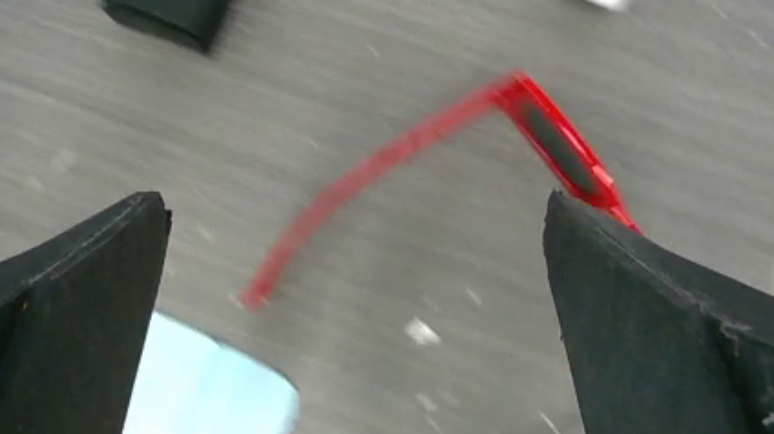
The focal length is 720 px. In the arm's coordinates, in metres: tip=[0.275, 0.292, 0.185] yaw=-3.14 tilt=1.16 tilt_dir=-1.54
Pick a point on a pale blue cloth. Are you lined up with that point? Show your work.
Pale blue cloth: pixel (212, 411)
Where the gripper would land, going straight down: (388, 277)
Error right in the picture ≈ -0.076 m
Error up in the picture ≈ -0.056 m
Picture right, in the arm's axes = (cos(yaw), sin(yaw)) = (cos(-3.14), sin(-3.14)) = (-1.000, -0.002)
Picture up, in the arm's axes = (-sin(yaw), cos(yaw)) = (0.002, -1.000)
Move = error right * picture right + error up * picture up = -0.076 * (-1.000, -0.002) + (-0.056) * (0.002, -1.000) = (0.076, 0.056) m
Target = tip + move = (0.275, 0.292) + (0.076, 0.056) = (0.351, 0.348) m
Length of the move = sqrt(0.076^2 + 0.056^2) = 0.094 m
Lined up (within 0.02 m)? 0.094 >= 0.02, so no
